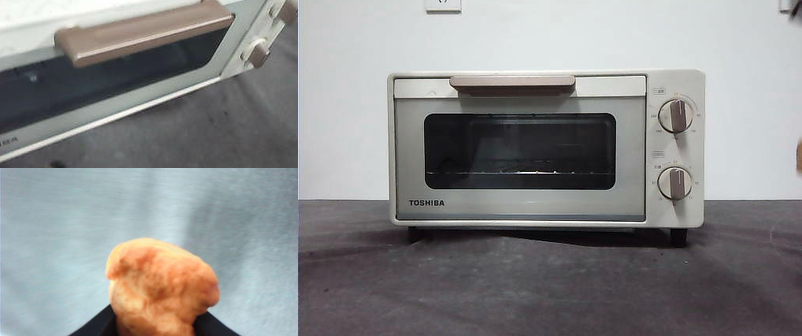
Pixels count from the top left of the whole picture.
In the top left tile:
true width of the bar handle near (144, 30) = 1.0 inches
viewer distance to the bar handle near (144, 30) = 11.6 inches
